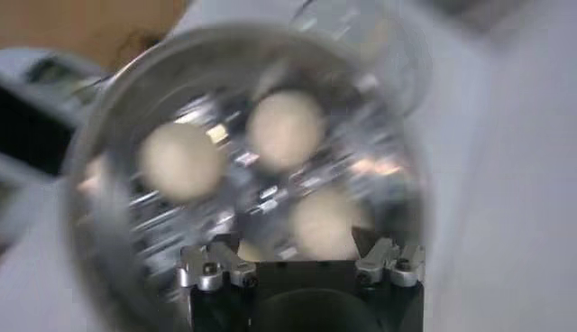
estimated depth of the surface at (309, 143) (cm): 31
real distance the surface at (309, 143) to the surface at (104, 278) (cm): 22
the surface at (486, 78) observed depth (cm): 65
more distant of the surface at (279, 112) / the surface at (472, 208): surface at (472, 208)
